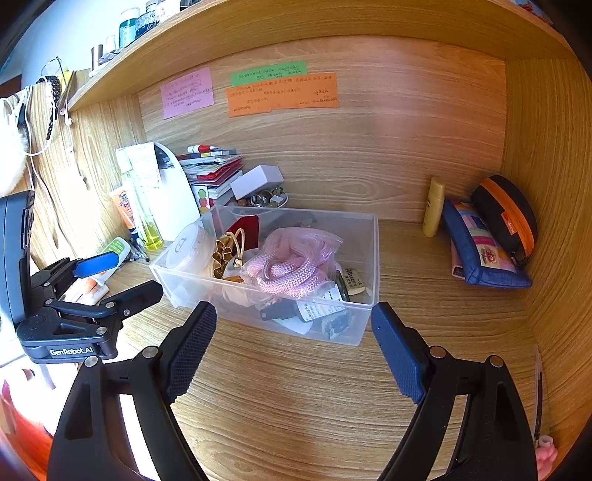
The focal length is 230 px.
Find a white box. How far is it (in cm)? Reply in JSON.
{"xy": [262, 177], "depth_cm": 36.6}
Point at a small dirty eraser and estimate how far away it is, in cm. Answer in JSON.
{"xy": [354, 284], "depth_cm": 28.6}
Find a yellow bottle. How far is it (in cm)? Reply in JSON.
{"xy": [434, 204], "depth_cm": 31.9}
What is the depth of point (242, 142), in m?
0.411
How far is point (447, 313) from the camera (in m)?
0.228
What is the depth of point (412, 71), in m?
0.248
